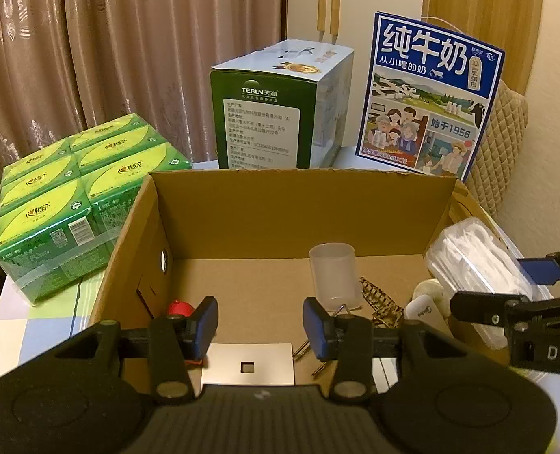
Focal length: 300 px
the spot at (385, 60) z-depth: 16.8 in.
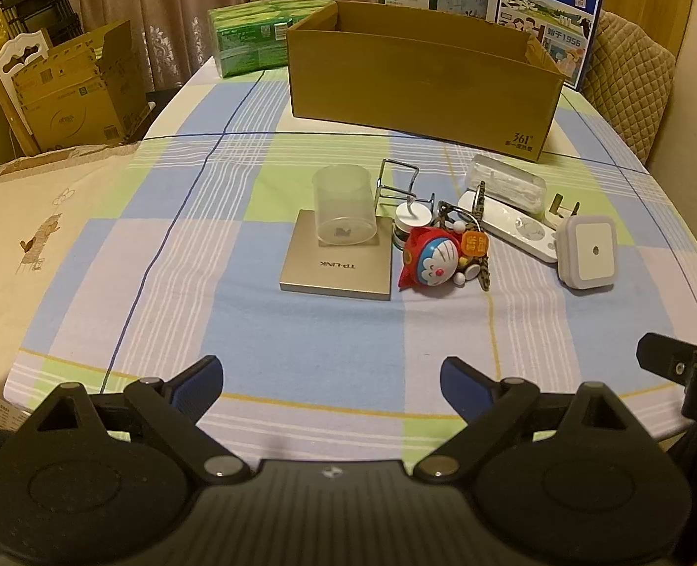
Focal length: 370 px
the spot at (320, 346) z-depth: 10.3 in.
